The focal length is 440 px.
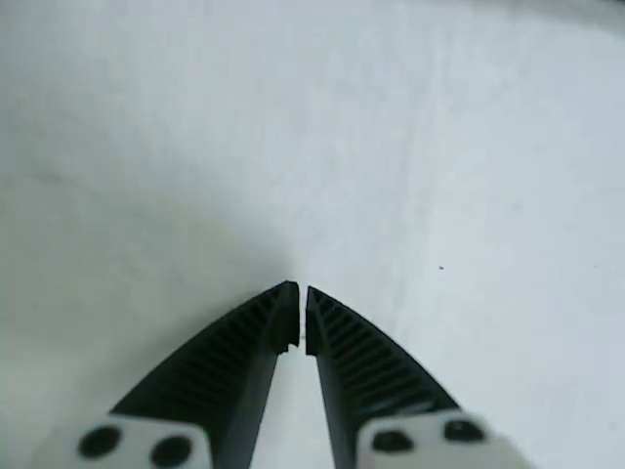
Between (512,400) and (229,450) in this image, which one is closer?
(229,450)

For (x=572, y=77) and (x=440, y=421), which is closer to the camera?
(x=440, y=421)

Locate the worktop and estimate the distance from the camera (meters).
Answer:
(410,117), 0.133 meters

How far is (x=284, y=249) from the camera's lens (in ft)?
0.42

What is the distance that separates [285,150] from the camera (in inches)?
4.97

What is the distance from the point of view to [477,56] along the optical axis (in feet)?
0.44

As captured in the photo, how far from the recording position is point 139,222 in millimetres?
120

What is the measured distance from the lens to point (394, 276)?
13.6cm

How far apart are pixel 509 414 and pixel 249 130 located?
12.4 centimetres

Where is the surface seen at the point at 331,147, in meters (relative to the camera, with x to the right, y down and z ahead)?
(0.003, -0.026, 0.129)

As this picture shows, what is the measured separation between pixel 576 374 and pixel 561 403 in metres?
0.01

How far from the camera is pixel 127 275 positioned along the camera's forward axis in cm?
12.0

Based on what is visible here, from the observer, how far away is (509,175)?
141 millimetres

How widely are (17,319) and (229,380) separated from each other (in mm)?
66

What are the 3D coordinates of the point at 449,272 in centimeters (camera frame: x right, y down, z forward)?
(4.0, 1.2, 13.9)

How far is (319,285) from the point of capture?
13.1cm
